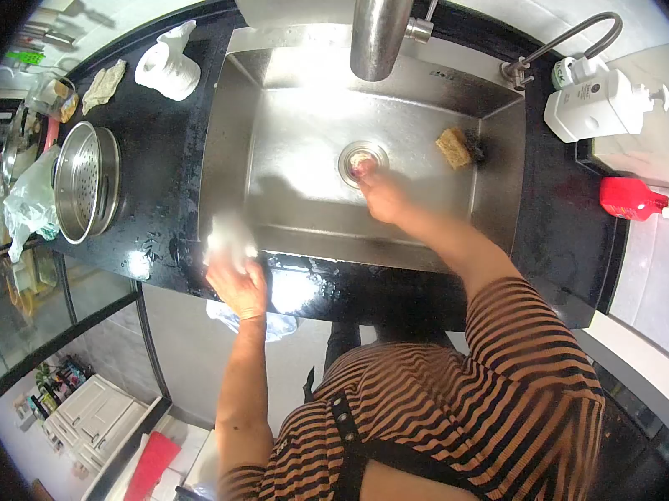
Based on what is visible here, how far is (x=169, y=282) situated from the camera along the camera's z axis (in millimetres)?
441

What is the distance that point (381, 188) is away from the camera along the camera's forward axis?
49.1cm

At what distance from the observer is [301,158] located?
0.60 meters

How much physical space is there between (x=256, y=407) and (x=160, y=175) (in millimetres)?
432

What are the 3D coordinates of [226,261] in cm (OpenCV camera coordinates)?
(-16.6, 1.6, 37.1)

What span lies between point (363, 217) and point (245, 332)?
42.0 centimetres

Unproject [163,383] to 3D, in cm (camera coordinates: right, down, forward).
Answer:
(-124.4, 94.2, 136.7)

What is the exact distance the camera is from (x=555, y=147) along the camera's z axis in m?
0.33

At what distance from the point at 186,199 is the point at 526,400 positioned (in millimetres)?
520

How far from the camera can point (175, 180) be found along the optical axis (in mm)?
392

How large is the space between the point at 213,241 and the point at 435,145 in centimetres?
48.8

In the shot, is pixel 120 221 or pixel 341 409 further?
pixel 120 221

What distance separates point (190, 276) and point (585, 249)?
2.705ft

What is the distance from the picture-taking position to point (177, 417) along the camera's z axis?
1312 mm

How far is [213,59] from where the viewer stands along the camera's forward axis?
33.8 centimetres

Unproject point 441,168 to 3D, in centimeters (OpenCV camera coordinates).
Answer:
(24.0, -18.7, 52.6)

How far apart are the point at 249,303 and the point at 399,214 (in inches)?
11.66

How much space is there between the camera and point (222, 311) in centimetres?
51.6

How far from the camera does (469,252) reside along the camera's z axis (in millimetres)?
317
